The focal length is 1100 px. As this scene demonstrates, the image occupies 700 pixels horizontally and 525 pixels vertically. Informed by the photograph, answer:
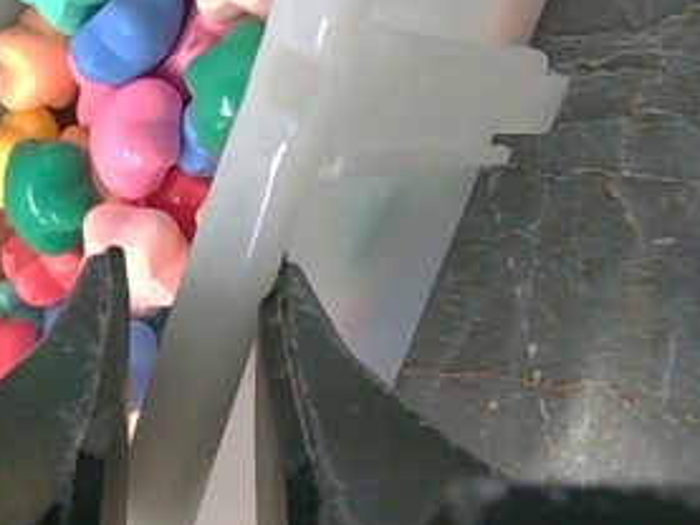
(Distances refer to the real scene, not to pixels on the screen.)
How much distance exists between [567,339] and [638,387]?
0.043ft

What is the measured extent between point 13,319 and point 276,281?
0.11m

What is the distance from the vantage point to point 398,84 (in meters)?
0.14

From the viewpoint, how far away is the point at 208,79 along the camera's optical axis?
0.578ft

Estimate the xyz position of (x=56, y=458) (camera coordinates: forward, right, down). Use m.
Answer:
(0.081, -0.022, 0.014)

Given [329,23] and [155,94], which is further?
[155,94]

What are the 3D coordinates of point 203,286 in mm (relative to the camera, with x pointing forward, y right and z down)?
(129, -18, 3)

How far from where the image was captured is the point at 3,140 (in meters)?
0.21

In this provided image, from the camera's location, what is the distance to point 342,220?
15.4cm

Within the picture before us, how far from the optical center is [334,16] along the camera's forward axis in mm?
117

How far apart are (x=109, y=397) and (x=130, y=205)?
10.6cm

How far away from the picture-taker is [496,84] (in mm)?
165

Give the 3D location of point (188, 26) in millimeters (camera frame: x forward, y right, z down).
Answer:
(192, -29, -43)

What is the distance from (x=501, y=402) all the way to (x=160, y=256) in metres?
0.06

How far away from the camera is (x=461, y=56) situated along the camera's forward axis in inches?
5.99

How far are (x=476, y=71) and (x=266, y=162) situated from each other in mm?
47

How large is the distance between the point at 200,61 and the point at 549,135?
59 mm

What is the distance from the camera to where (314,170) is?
124mm

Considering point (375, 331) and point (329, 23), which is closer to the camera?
point (329, 23)

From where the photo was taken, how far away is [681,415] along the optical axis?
0.594ft
